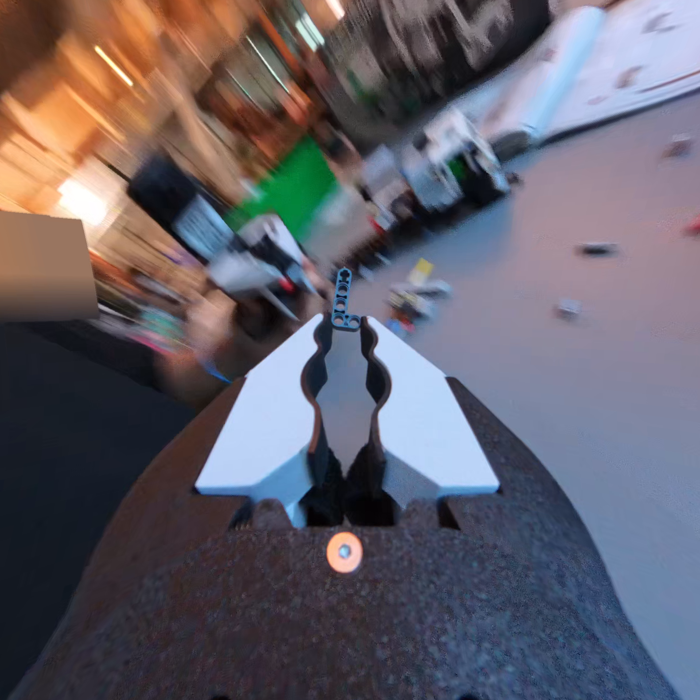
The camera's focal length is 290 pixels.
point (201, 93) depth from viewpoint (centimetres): 418.7
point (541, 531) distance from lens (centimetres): 5.6
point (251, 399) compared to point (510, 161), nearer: point (251, 399)
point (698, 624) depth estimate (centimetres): 8.9
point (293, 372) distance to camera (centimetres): 9.7
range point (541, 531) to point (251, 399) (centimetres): 7.5
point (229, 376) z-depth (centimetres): 33.9
